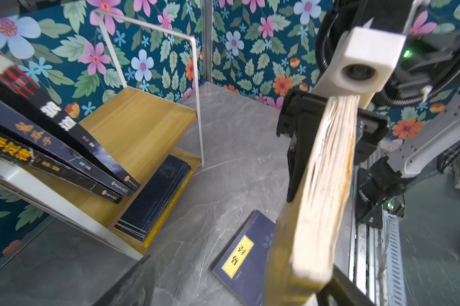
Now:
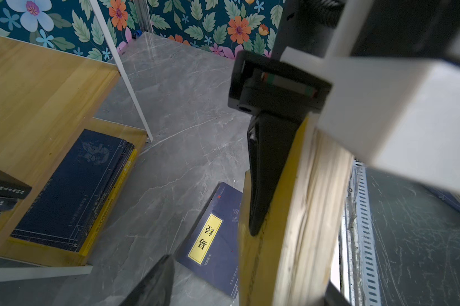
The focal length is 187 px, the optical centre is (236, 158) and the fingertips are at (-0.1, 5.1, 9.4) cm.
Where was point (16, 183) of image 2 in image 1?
[135, 180]
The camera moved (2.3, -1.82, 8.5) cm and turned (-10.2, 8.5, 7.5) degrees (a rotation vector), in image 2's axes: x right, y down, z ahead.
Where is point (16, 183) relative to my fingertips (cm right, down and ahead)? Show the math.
Same point in image 1: (135, 180)
Lens distortion: small
With the camera's turn undone = (135, 180) rotated by (10.2, -8.5, -7.5) degrees = (99, 163)
Disparity in x = 99 - 16 = 83 px
Pixels from centre = 99 - 236 = -137 px
Depth = (focal length * move right - pixels from centre * move ahead) / disparity = (187 * 2.3 - (-137) * 8.5) / 83 = (430.1 - (-1164.5)) / 83 = 1594.6 / 83 = 19.2 cm
Right of the camera ~ -22.6 cm
Down from the camera ~ 2.4 cm
From the fingertips = (right, down, depth) - fingertips = (-22.6, 2.4, 19.2) - (-0.1, 5.1, 9.4) = (-22.5, -2.7, 9.8) cm
Between the fingers? no
